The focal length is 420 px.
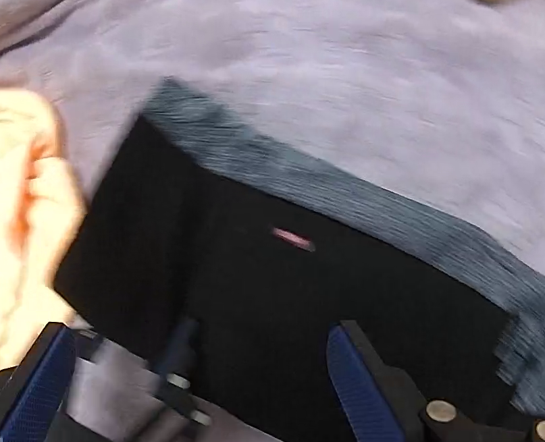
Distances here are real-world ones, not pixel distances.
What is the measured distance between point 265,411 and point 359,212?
0.166 m

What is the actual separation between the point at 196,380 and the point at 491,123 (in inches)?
11.51

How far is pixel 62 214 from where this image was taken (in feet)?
1.080

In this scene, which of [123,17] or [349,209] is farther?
[123,17]

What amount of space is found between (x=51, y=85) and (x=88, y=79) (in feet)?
0.149

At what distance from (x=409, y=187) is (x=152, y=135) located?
7.84 inches

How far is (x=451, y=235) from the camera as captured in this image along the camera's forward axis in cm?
25.8

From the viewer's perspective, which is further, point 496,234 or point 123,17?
point 123,17

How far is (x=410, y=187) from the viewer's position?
11.22 inches

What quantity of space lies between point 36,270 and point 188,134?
0.638ft

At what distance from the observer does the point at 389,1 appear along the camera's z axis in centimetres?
29.2

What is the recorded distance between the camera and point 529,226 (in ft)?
0.871

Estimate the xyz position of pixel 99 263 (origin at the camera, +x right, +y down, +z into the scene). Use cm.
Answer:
(-13.7, 3.5, 31.0)

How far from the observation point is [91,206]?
32.0cm

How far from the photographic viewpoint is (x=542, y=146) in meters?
0.264

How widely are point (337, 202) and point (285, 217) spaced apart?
3.9 cm

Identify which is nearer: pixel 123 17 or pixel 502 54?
pixel 502 54

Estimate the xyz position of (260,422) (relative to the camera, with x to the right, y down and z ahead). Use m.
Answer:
(-0.005, 0.159, 0.301)

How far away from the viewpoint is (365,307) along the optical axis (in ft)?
0.923

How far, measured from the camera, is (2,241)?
335mm

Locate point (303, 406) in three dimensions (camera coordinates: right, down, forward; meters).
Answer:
(0.027, 0.140, 0.293)
